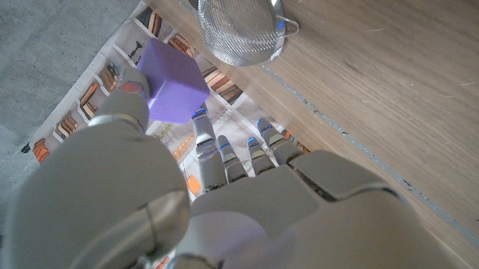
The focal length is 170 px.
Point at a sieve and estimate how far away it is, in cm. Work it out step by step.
Position in the image: (239, 30)
Endpoints: (201, 33), (296, 33)
Size in pixels = 296 - 201 = 95 px
Physical size: about 11.9 cm
Depth = focal length * physical size / size in pixels = 170 * 11.9 / 95 = 21.3 cm
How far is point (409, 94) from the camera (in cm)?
15.3
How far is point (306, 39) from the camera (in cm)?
19.5
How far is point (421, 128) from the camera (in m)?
0.169
